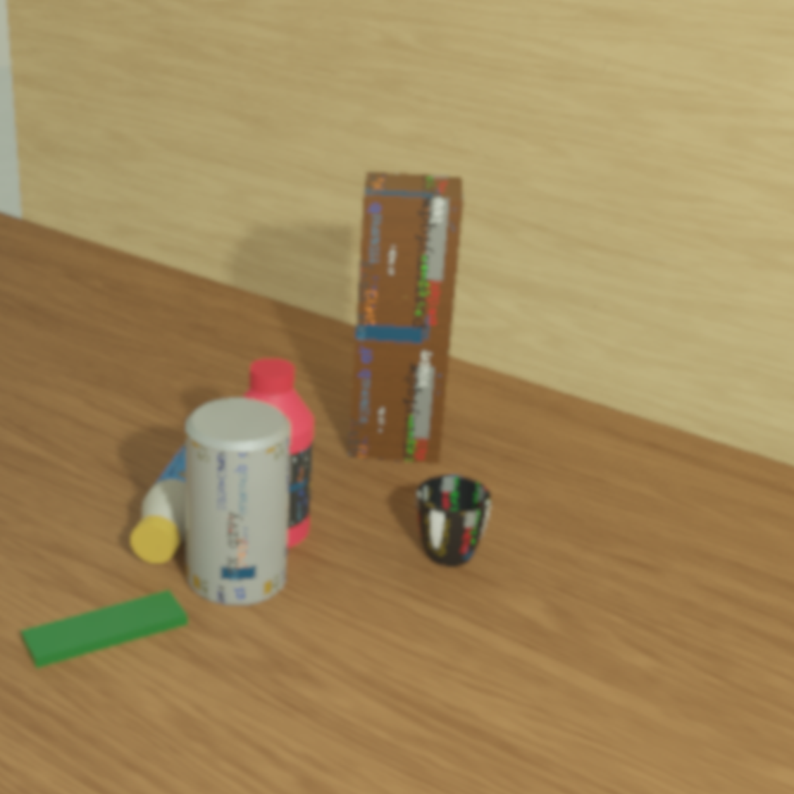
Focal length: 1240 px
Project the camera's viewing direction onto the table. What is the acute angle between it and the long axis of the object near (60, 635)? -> about 56 degrees
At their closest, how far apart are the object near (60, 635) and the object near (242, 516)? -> about 0.6 inches
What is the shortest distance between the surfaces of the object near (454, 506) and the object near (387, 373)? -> about 3.9 inches
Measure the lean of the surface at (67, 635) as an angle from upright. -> about 89 degrees
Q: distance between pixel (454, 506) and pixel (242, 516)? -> about 7.0 inches
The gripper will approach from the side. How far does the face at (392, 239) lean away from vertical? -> about 0 degrees
